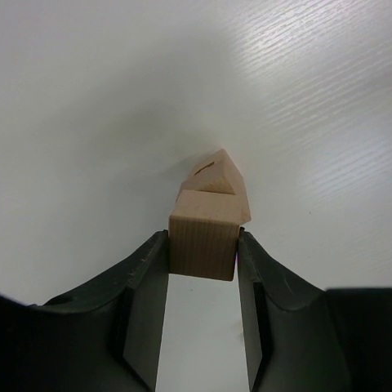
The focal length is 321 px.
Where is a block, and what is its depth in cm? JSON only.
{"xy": [204, 241], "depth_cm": 13.4}
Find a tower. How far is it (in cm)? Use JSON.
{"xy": [220, 175], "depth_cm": 16.4}
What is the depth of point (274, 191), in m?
0.256
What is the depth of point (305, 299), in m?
0.039
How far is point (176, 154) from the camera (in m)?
0.246
